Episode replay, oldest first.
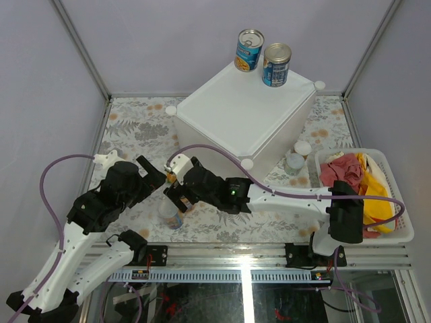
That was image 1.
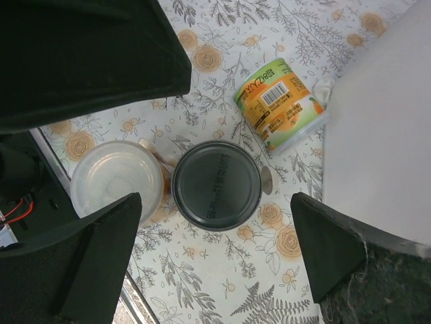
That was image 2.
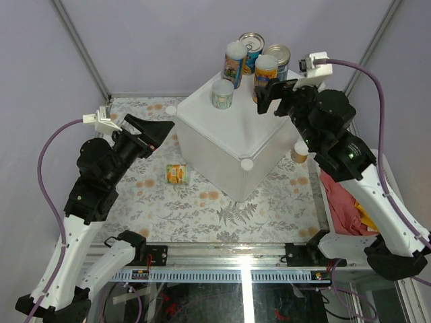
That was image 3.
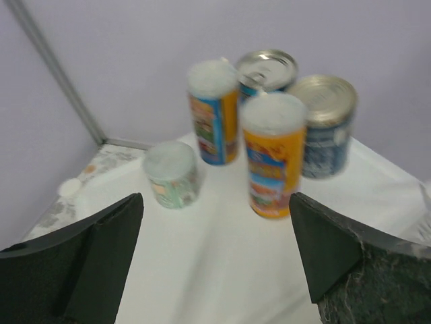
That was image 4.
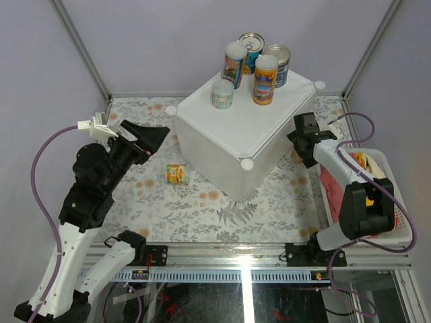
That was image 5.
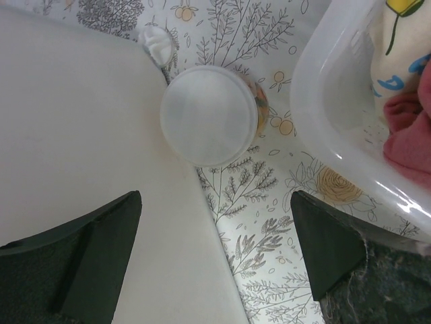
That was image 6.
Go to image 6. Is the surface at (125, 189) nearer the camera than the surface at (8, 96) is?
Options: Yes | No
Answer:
No
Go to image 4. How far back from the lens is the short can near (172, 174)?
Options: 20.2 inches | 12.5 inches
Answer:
12.5 inches
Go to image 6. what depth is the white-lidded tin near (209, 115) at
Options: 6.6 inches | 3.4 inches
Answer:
6.6 inches
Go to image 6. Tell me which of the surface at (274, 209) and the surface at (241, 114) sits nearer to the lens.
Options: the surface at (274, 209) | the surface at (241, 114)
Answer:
the surface at (241, 114)
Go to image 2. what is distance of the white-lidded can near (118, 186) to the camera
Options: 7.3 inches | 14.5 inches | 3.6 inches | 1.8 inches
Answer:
7.3 inches
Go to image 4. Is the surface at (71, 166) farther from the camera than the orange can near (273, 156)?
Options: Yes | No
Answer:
Yes
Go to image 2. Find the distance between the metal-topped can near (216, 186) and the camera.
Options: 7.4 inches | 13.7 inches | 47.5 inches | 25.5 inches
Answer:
7.4 inches
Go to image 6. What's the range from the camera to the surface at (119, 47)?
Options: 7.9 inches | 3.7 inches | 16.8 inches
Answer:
7.9 inches
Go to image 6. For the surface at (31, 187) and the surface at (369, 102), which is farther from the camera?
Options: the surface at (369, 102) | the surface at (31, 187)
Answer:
the surface at (369, 102)
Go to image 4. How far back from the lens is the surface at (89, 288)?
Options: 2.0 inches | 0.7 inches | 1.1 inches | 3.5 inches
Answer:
3.5 inches
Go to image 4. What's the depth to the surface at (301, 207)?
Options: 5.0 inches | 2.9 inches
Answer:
5.0 inches
